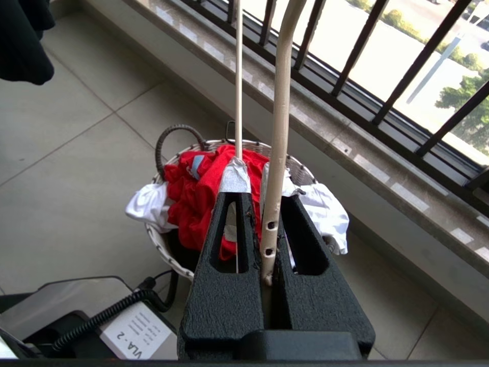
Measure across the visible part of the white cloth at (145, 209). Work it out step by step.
Actual size ~ 8.6 cm
Opposite edges: (125, 212), (169, 206)
Size in pixels = sqrt((169 - 125)**2 + (212 - 206)**2) = 44 px
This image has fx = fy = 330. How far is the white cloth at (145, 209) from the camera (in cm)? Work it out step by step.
Distance = focal length * actual size / size in pixels = 330 * 8.6 / 44 = 64.5 cm
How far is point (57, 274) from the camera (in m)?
0.912
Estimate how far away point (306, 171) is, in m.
0.723
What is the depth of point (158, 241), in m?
0.650
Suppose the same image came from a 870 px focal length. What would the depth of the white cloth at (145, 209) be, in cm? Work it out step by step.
Distance = focal length * actual size / size in pixels = 870 * 8.6 / 44 = 170.0 cm
